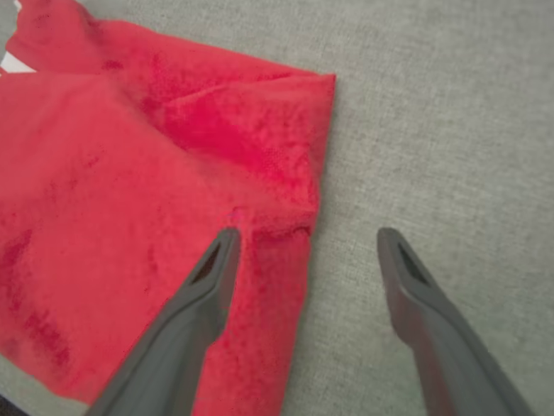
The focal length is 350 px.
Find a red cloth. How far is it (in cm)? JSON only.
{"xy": [65, 176], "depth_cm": 14.8}
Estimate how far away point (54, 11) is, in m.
0.179
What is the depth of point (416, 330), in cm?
7.7
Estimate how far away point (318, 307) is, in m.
0.145
